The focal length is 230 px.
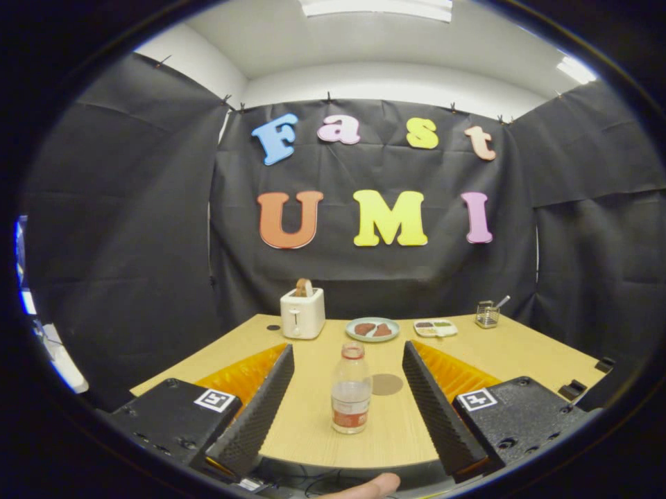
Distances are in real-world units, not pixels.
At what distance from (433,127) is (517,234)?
840mm

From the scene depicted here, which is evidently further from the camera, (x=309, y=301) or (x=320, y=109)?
(x=320, y=109)

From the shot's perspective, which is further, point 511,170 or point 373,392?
point 511,170

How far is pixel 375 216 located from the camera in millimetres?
1016

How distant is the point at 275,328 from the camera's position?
2.641ft

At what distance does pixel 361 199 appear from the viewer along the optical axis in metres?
1.027

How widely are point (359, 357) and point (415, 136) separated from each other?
123.2cm

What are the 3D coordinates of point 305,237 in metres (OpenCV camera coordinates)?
(-0.124, -0.063, 1.020)

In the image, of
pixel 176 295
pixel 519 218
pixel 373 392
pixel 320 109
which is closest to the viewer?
pixel 373 392

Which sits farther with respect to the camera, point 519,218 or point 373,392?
point 519,218

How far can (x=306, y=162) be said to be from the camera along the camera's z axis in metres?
1.054

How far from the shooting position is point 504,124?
38.55 inches

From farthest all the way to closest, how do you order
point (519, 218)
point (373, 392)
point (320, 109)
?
1. point (320, 109)
2. point (519, 218)
3. point (373, 392)

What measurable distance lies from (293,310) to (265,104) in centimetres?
138.6

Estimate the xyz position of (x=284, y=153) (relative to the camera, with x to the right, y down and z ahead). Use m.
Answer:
(-0.254, -0.569, 1.062)

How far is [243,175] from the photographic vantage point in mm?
1052

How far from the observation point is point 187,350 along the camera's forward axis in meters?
0.788

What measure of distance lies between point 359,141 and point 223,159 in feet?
2.392

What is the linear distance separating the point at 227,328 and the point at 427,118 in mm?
1734

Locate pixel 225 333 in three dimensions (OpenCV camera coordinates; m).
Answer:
(-0.570, 0.489, 1.015)

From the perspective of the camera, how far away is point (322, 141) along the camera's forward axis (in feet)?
3.473

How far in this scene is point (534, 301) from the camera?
893mm

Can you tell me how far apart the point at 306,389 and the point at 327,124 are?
1.314 m
